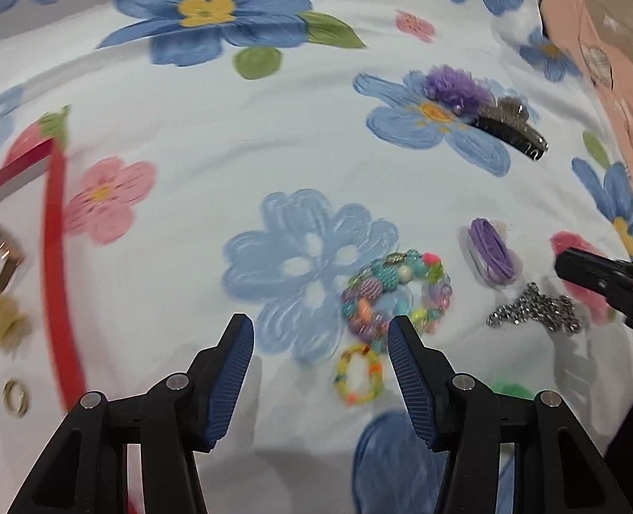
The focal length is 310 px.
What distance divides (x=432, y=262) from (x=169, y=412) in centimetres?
17.0

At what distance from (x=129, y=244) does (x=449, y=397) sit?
0.18 metres

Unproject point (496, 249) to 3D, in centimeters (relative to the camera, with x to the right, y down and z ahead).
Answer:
(12.4, -0.4, 19.0)

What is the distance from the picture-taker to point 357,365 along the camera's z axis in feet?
0.51

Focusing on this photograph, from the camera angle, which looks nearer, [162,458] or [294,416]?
[162,458]

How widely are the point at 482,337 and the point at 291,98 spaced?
235 mm

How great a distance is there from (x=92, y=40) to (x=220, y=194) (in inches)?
12.38

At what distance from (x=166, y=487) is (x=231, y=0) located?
0.47 meters

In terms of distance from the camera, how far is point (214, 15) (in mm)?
292

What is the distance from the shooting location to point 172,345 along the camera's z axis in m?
0.15

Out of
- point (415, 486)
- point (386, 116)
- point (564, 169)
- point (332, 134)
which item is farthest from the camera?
point (564, 169)

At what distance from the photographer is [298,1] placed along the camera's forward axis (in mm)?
322

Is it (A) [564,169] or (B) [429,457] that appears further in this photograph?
(A) [564,169]

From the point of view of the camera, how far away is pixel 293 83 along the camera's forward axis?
0.25 meters

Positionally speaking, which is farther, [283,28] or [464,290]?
[283,28]

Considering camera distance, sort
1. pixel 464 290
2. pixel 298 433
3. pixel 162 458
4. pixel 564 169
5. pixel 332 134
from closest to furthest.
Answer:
pixel 162 458
pixel 298 433
pixel 464 290
pixel 332 134
pixel 564 169

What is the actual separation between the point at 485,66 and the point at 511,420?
52.2 cm

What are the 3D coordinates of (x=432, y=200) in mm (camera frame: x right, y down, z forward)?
(84, -41, 213)

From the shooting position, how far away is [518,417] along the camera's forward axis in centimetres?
6.4

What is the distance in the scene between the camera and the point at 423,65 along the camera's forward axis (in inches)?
12.86

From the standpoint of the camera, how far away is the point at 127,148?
0.655 ft

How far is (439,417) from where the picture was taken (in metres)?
0.07

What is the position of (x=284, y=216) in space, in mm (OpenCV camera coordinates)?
(-20, -25, 190)
